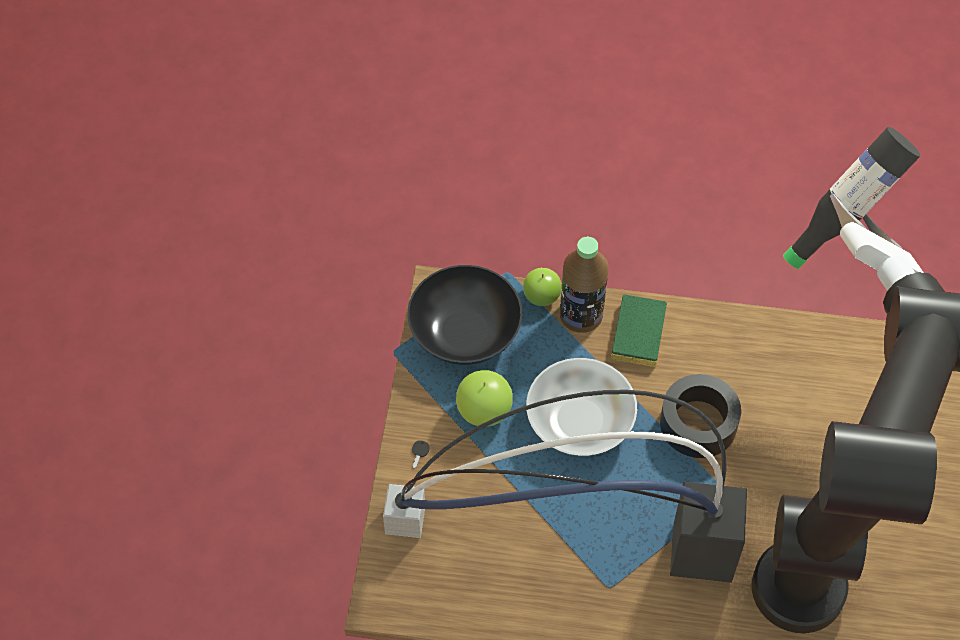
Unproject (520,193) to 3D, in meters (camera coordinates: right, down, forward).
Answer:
(0.087, -0.273, 3.596)

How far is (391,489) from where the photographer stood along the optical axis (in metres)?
2.358

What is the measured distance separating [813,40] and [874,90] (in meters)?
0.190

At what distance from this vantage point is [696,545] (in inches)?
88.94

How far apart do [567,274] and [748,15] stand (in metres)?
1.610

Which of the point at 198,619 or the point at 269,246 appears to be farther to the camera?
the point at 269,246

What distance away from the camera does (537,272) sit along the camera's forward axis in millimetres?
2562

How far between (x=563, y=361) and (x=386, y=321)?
0.992 m

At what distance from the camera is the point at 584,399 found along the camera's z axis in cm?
250.2

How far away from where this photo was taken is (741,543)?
7.337ft

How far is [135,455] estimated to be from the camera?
3.269 metres

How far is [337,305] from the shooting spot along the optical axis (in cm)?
344.9

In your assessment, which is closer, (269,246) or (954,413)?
(954,413)

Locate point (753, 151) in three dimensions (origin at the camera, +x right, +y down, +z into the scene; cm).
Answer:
(59.9, -36.9, 365.4)

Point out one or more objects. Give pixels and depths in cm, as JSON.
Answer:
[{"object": "bowl", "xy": [581, 409], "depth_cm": 249.3}]

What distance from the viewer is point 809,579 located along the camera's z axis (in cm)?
222.1

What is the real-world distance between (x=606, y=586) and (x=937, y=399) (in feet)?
2.007
